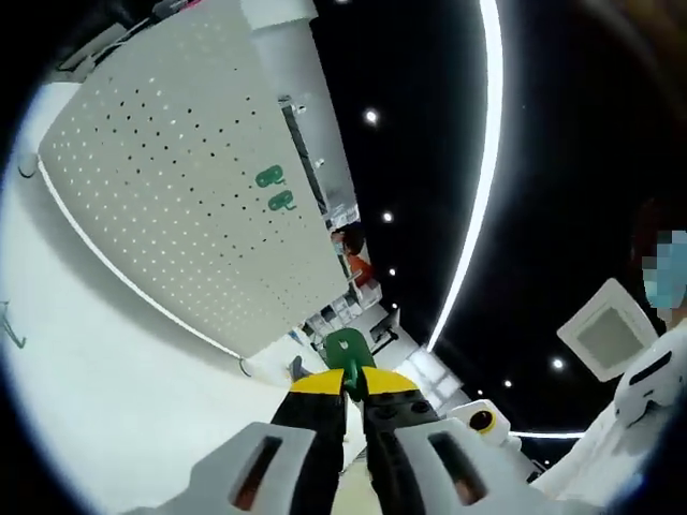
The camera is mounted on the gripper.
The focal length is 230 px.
> Next: the spot at [468, 193] or the pegboard at [183, 182], which is closer to the camera?
pegboard at [183, 182]
> How far off is the pegboard at [183, 182] from the spot at [452, 116], in m?
2.43
> what depth is the spot at [350, 304] at
Measure in m.
5.05
> At what distance from the camera does the spot at [452, 116] appear, in m?
1.78
